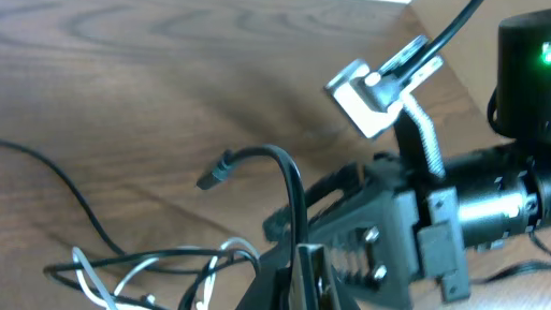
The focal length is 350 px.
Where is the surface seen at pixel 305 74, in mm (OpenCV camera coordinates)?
(51, -135, 585)

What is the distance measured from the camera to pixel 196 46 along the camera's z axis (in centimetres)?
50.6

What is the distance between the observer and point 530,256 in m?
0.624

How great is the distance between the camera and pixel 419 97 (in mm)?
711

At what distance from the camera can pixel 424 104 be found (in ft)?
2.317

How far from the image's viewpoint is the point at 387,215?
0.528ft

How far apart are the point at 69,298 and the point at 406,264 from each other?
287 mm

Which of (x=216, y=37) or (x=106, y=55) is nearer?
(x=106, y=55)

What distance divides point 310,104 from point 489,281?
16.22 inches

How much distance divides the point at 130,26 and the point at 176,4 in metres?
0.089

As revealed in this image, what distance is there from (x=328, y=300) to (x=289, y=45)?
1.901 ft

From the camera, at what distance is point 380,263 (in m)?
0.168

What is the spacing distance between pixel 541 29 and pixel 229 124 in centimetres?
36.4

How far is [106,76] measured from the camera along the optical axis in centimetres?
42.2

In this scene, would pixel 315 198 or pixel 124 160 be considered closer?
pixel 315 198

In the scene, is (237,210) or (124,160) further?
(237,210)

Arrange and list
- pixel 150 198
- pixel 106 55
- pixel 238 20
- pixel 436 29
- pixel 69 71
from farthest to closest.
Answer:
pixel 436 29 > pixel 238 20 > pixel 106 55 > pixel 69 71 > pixel 150 198

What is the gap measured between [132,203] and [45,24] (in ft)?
0.786

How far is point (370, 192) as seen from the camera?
176 millimetres

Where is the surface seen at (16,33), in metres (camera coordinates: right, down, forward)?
(-0.281, -0.132, 0.399)

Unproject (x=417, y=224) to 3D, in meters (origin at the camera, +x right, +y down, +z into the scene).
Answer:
(0.071, 0.035, 0.169)

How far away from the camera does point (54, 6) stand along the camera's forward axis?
436 millimetres

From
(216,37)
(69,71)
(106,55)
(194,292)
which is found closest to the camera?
(194,292)
